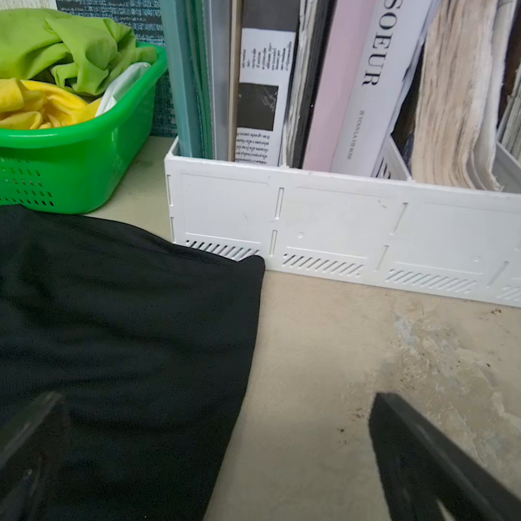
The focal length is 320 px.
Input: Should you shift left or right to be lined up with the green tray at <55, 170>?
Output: Relative to the gripper, the green tray at <55, 170> is on the left.
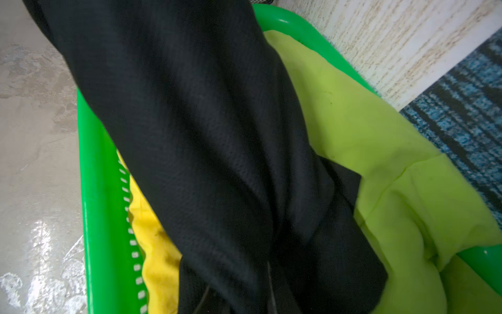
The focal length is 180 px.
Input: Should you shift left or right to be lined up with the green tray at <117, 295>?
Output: Relative to the gripper, the green tray at <117, 295> is on the left.
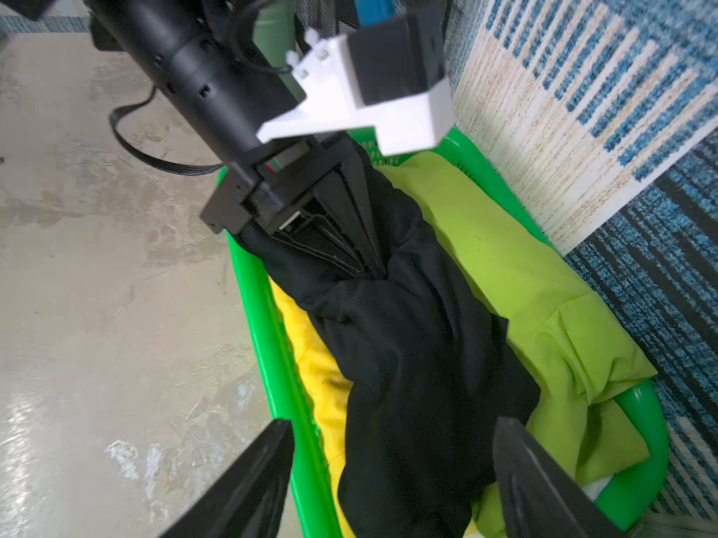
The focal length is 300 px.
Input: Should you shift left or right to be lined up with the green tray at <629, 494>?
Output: Relative to the gripper, the green tray at <629, 494> is on the right.
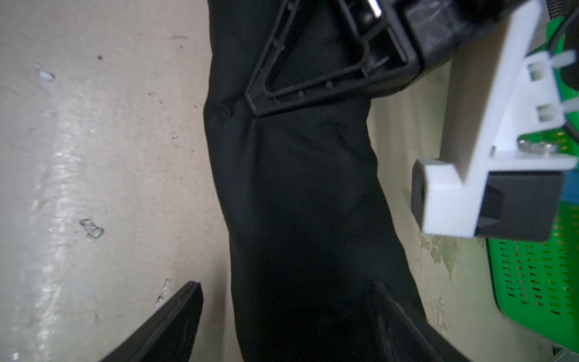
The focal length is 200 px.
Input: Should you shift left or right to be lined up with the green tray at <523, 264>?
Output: Relative to the gripper, the green tray at <523, 264> is on the right.
